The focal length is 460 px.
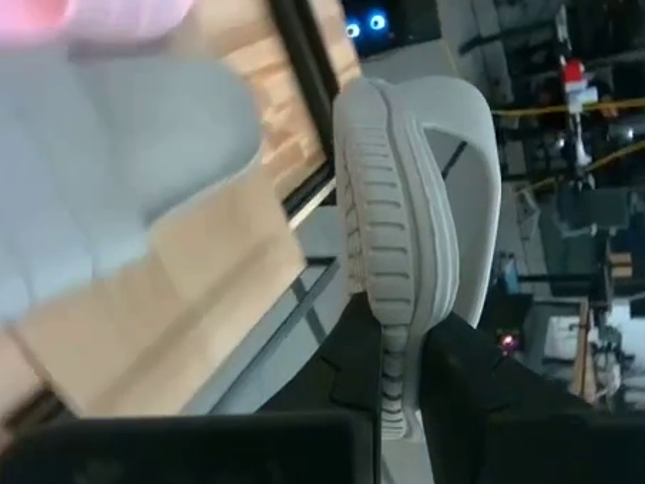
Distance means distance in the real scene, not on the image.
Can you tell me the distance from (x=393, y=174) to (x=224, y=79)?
0.24 m

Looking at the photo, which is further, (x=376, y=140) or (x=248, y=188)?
(x=248, y=188)

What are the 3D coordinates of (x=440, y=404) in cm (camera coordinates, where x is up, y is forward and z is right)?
(-2.6, 7.4, 1.9)

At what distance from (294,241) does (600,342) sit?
368.6 cm

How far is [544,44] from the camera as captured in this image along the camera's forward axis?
4.26 m

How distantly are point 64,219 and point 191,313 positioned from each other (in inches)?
5.15

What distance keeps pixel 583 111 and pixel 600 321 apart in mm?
1865

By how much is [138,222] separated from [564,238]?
504.9cm

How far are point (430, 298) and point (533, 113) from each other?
4.80 m

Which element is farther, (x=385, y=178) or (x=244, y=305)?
(x=244, y=305)

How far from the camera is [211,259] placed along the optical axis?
325 mm

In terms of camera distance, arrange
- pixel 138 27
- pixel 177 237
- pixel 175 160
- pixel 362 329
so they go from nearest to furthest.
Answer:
pixel 362 329 < pixel 138 27 < pixel 175 160 < pixel 177 237

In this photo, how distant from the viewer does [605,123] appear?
3961mm

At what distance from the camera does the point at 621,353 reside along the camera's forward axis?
10.810 ft

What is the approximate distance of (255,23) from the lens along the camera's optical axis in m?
0.59

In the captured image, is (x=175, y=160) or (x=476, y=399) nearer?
(x=476, y=399)

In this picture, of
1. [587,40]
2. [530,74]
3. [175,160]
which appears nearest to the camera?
[175,160]

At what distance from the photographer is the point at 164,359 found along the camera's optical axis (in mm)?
291

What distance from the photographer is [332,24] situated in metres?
0.73

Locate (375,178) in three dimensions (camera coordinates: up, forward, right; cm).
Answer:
(1.3, 9.5, 1.1)

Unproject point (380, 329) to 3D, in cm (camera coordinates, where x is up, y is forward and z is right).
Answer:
(-1.6, 8.6, 1.1)

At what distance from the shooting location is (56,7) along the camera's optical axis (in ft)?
0.66

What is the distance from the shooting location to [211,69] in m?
0.29
